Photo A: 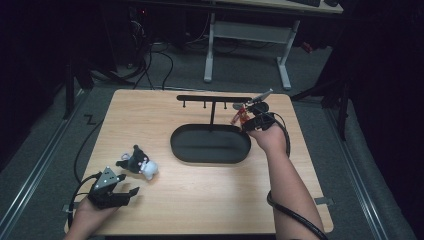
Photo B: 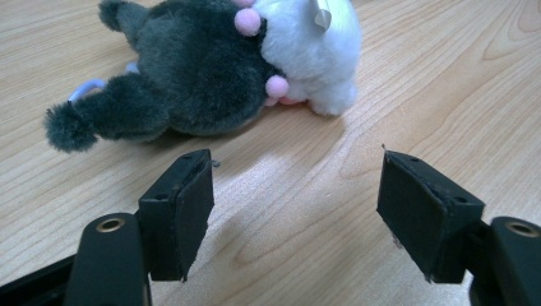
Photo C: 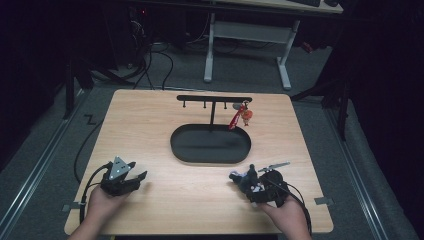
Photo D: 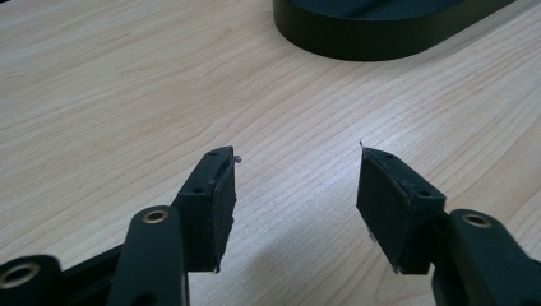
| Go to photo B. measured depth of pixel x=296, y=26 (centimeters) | 10.8 |
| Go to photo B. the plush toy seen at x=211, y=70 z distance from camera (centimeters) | 10.6 |
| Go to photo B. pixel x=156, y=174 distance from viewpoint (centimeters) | 12.9 |
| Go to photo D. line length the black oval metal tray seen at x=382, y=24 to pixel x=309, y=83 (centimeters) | 5.8 |
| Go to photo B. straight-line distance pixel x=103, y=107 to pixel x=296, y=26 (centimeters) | 7.8 |
